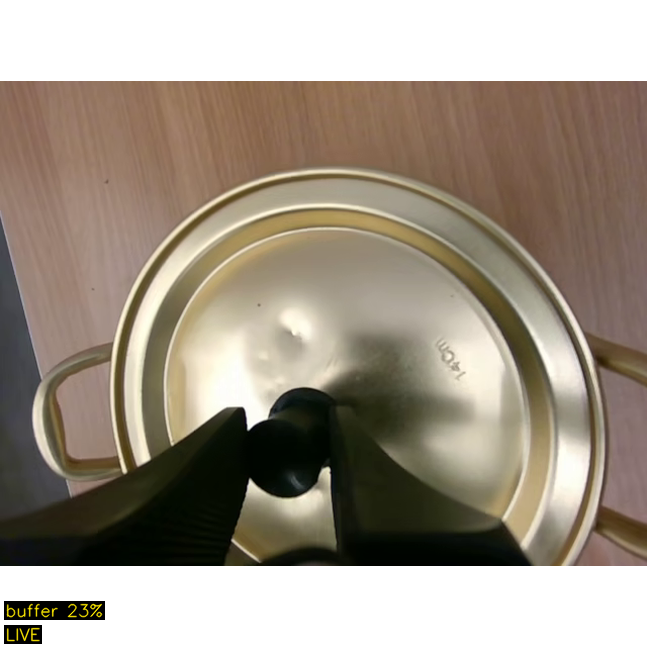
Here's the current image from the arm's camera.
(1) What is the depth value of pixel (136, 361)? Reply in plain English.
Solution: Looks like 15.4 cm.
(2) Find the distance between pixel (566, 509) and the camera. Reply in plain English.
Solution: I'd estimate 11.5 cm.
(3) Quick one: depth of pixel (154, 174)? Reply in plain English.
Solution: Its depth is about 22.5 cm.
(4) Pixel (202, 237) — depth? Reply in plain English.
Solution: Looks like 13.5 cm.
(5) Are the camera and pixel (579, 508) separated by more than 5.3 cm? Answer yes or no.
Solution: yes
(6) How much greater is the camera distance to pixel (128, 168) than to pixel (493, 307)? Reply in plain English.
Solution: 11.2 cm more distance.
